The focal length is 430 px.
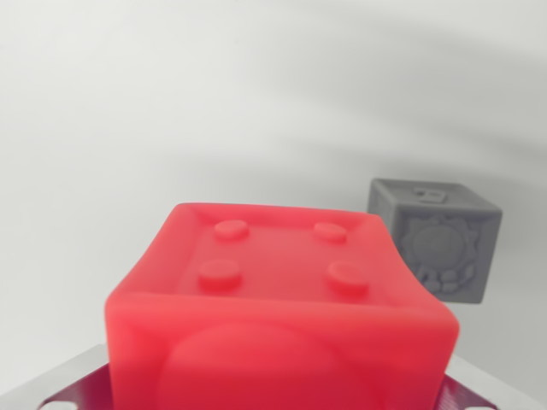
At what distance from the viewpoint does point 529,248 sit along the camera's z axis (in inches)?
10.78

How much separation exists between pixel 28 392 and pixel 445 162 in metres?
0.239

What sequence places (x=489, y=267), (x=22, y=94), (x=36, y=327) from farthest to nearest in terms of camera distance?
(x=36, y=327) → (x=22, y=94) → (x=489, y=267)

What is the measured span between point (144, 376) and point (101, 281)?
23.1 cm

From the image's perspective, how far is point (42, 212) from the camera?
27.0 cm

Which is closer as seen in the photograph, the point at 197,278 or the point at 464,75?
the point at 197,278

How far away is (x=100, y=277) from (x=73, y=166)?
73 millimetres

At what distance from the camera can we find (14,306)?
0.948 ft

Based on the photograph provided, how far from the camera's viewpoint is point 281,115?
0.252 meters

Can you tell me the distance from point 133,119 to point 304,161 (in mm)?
103

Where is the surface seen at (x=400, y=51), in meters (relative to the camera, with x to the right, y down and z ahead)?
(0.067, -0.086, 0.241)

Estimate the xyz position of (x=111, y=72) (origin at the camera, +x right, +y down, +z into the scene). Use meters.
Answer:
(-0.095, -0.076, 0.246)

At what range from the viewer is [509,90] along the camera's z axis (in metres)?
0.246

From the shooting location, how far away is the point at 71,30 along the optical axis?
0.239m

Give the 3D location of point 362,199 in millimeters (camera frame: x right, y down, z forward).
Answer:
(51, -4, 266)

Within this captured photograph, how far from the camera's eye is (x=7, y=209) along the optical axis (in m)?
0.269

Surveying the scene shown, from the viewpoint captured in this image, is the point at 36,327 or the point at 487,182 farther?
the point at 36,327

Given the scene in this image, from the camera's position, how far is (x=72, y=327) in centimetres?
29.3

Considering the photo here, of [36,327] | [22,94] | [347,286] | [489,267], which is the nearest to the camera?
[347,286]

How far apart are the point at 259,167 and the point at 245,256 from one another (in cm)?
18.0

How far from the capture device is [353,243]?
0.094 meters

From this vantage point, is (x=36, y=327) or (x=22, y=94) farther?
(x=36, y=327)

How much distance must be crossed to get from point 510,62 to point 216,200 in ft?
0.607
